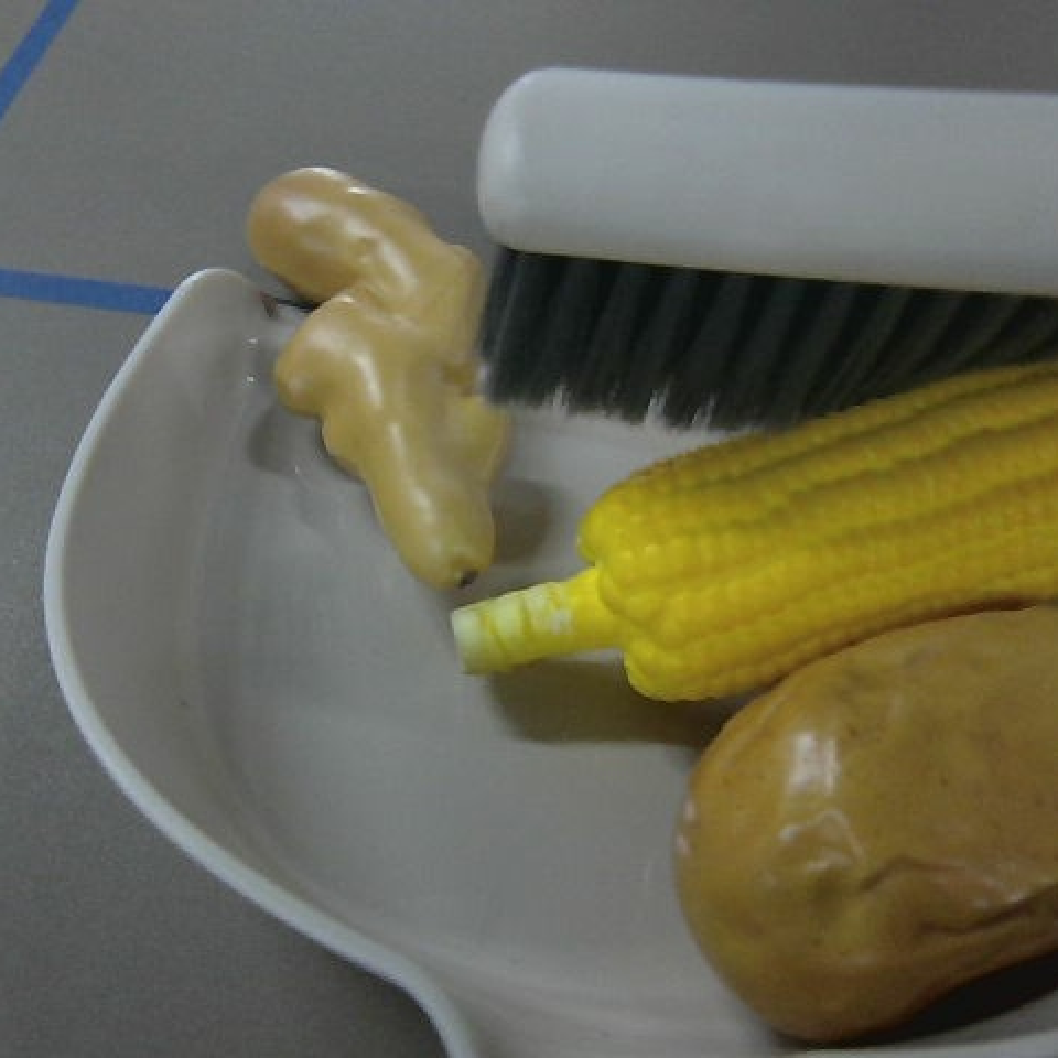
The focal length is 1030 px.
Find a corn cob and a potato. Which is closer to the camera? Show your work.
Corn cob: pixel (1006, 486), depth ≈ 17.6 cm
Potato: pixel (957, 792), depth ≈ 15.1 cm
Comparison: 15.1 < 17.6
Answer: potato
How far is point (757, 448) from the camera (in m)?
0.183
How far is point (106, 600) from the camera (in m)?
0.205
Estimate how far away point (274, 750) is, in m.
0.211
